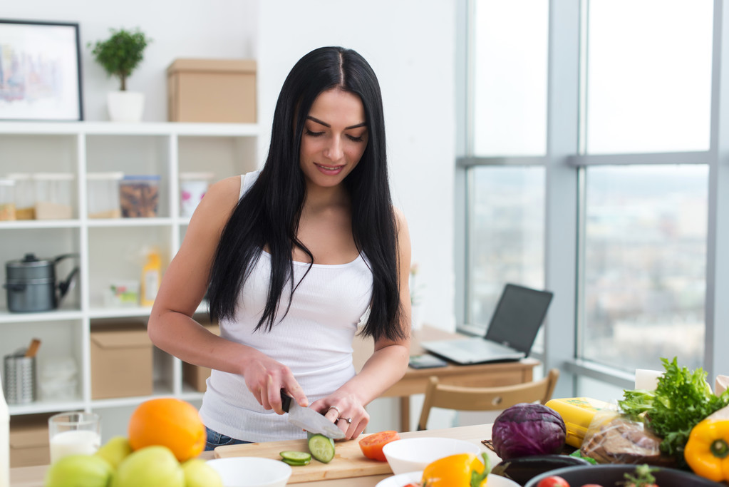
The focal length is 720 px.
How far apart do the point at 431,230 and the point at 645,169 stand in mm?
1069

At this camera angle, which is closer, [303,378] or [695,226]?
[303,378]

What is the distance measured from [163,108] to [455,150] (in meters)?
1.57

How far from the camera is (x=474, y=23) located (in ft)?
12.8

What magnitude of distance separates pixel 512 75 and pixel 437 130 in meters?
0.51

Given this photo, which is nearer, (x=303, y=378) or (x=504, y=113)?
(x=303, y=378)

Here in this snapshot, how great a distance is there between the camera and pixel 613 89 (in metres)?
3.02

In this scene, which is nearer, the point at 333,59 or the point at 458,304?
the point at 333,59

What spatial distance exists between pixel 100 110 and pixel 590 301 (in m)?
2.37

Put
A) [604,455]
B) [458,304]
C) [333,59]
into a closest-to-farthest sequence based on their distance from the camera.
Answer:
[604,455]
[333,59]
[458,304]

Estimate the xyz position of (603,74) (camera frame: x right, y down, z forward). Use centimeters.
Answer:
(102, -72, 306)

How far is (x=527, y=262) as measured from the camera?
11.7 feet

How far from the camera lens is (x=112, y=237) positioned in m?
3.33

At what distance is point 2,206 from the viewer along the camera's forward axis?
115 inches

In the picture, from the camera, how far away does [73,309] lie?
3092mm

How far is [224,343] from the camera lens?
4.63 feet

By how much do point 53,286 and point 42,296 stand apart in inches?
2.7

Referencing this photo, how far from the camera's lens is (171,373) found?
3205mm

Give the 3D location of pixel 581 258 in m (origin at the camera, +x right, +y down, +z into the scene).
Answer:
(0.98, 0.07, 3.25)

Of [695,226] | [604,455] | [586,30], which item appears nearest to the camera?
[604,455]

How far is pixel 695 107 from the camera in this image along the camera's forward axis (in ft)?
8.60

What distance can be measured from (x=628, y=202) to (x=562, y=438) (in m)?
2.10

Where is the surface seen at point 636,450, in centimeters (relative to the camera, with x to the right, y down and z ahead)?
(37, 28, 98)
